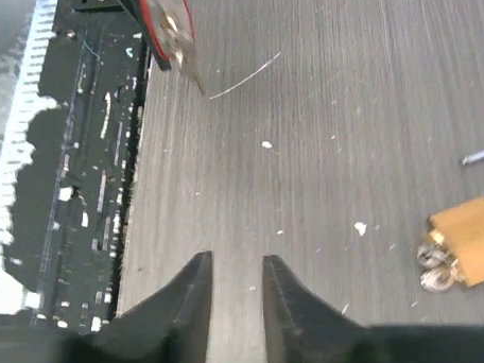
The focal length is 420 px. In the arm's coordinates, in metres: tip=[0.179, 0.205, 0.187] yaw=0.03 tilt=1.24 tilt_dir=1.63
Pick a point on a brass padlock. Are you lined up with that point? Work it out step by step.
Brass padlock: pixel (468, 247)
Going straight down, the gripper lands at: (261, 320)
Offset right in the picture ~ 0.148 m
Offset up in the picture ~ 0.045 m
Picture right, in the arm's axes = (cos(yaw), sin(yaw)) = (cos(0.03), sin(0.03)) = (1.000, 0.030)
Picture up, in the arm's axes = (-sin(yaw), cos(yaw)) = (-0.030, 1.000)
Move = offset right * picture right + offset up * picture up = 0.148 * (1.000, 0.030) + 0.045 * (-0.030, 1.000) = (0.147, 0.049) m
Goal = tip + move = (0.179, 0.205) + (0.147, 0.049) = (0.326, 0.254) m
Length of the move = sqrt(0.147**2 + 0.049**2) = 0.155 m
Lined up (within 0.02 m)? 0.155 >= 0.02, so no
